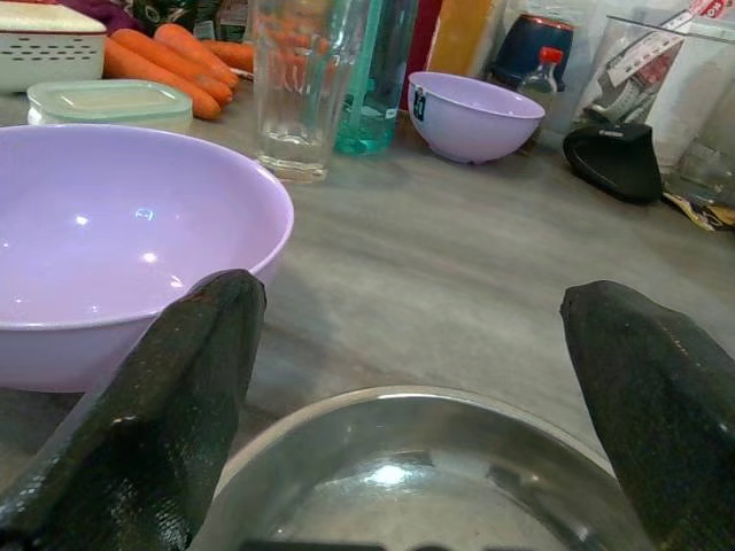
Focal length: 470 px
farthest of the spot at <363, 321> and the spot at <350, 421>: The spot at <363, 321>
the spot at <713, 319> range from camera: 30 cm
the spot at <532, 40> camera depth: 50 cm
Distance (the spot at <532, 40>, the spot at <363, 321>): 43 cm
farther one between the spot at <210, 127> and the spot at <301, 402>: The spot at <210, 127>
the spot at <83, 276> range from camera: 21 cm
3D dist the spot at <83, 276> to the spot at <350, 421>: 14 cm
